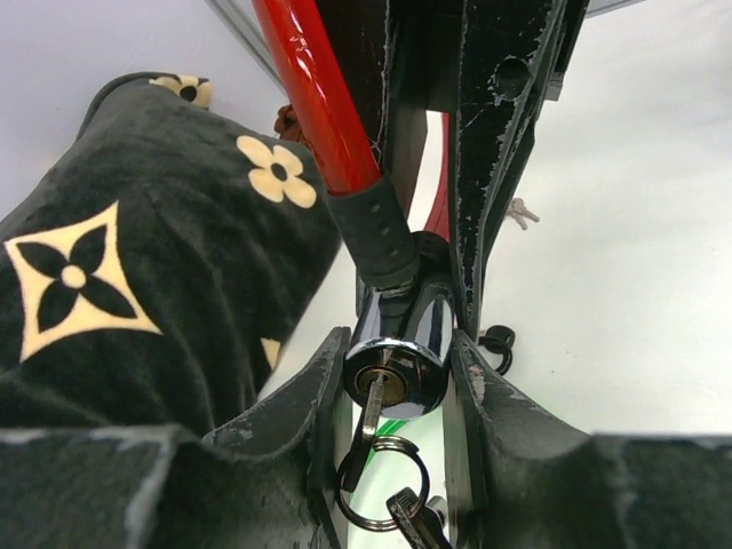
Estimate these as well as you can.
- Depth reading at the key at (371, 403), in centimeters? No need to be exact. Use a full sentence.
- The distance from the camera to the key at (371, 403) is 11 cm.
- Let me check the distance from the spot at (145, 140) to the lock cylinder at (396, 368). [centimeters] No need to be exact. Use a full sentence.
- The distance separating the spot at (145, 140) and the lock cylinder at (396, 368) is roughly 52 cm.
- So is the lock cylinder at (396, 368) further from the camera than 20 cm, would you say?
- no
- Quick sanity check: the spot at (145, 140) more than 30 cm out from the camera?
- yes
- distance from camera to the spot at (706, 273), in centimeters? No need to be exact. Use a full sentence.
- The camera is separated from the spot at (706, 273) by 37 cm.
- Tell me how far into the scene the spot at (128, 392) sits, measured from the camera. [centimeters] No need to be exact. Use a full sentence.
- The z-distance from the camera to the spot at (128, 392) is 45 cm.
